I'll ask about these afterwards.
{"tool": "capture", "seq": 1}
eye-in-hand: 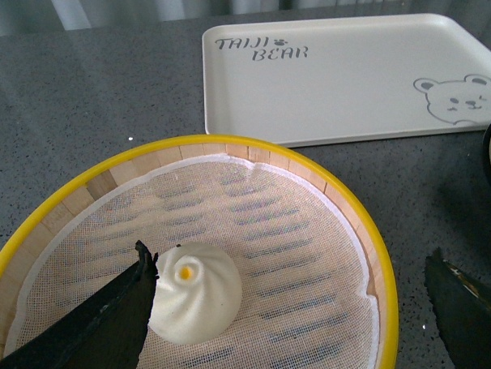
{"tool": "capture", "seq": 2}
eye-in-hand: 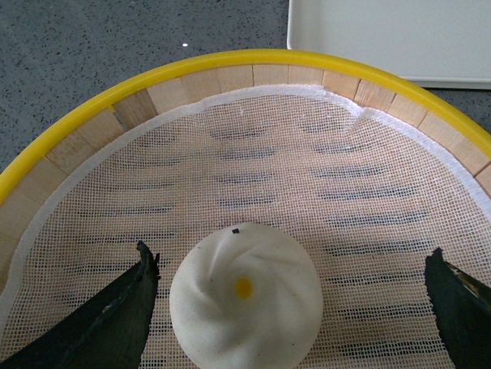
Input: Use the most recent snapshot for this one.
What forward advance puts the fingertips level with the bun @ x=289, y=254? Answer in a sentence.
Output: The bun @ x=289, y=254 lies ahead of the gripper tips, along the gripper axis, by 0.013 meters.
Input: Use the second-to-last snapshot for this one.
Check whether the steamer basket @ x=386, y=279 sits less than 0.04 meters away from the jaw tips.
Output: No
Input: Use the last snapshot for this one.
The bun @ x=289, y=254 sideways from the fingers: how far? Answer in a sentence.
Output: Laterally, the bun @ x=289, y=254 lies away from the gripper tips by 0.002 meters right.
